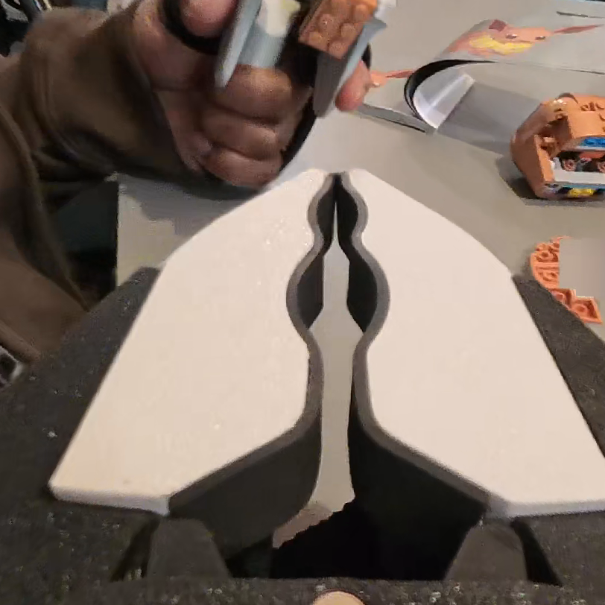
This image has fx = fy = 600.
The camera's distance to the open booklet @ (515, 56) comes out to 36.5 centimetres.
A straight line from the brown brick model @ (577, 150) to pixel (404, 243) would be 28.5 centimetres long.
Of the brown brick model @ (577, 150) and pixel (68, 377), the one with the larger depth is the brown brick model @ (577, 150).
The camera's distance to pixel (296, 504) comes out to 8.0 centimetres.
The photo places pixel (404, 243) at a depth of 10.1 centimetres.
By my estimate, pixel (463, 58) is 37.8 centimetres from the camera.
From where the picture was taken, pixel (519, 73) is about 54.0 centimetres away.
